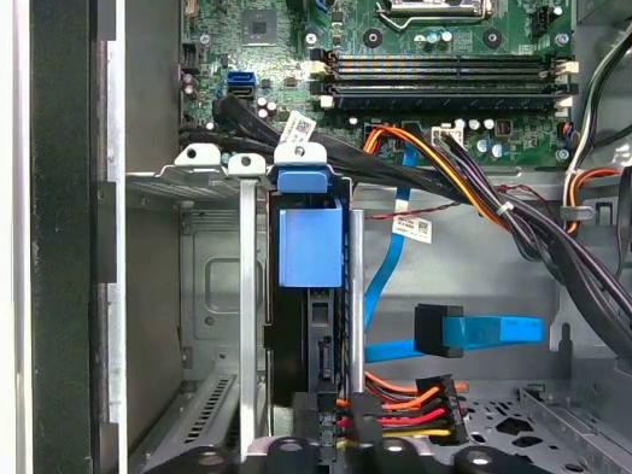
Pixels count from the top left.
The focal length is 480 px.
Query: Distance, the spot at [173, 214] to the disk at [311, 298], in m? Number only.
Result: 0.158
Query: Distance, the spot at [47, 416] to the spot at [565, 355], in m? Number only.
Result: 0.308
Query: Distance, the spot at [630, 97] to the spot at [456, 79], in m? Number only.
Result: 0.117
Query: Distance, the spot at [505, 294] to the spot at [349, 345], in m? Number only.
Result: 0.188
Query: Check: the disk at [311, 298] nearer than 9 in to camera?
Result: yes
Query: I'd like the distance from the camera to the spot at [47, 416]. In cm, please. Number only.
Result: 14.4
